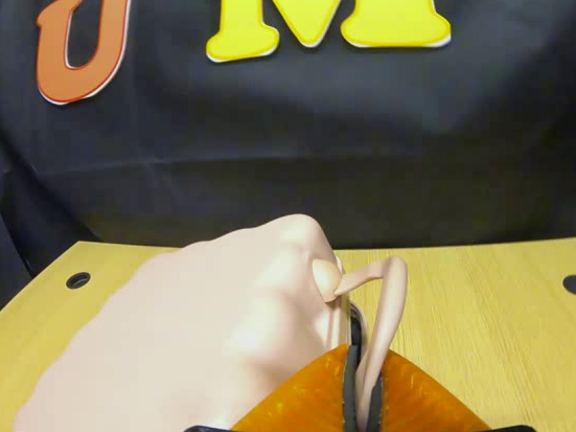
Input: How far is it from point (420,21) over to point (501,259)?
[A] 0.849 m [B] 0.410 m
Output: [B]
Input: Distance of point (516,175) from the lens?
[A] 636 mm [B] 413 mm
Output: [B]
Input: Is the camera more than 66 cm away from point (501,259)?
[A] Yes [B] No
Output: [B]
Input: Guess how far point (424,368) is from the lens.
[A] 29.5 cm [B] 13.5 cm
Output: [A]
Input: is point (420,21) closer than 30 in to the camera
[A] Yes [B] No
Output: [A]
